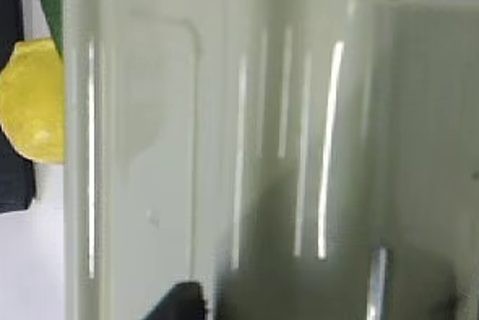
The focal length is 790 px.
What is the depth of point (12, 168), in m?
0.386
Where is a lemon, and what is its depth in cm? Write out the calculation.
Position in the image: (28, 86)
Endpoints: (29, 43), (29, 158)
Span in the image = 158 − 43 = 115 px
Physical span ≈ 3.8 cm
Depth = focal length × physical span ÷ span in the image = 790 × 3.8 ÷ 115 = 26.1 cm
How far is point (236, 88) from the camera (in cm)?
10.5
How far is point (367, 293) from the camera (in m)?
0.102
